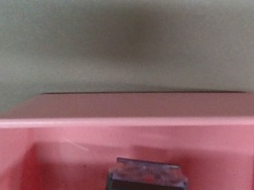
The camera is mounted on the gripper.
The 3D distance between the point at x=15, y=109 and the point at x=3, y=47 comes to 0.051 meters.
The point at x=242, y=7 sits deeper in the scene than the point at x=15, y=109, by 0.032 meters.
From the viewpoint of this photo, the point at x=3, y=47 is 0.212 meters away.
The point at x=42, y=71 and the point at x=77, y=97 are 0.028 meters apart.
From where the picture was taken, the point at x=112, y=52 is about 0.213 meters away.
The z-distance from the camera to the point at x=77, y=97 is 0.203 meters.
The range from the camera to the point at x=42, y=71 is 0.215 meters.
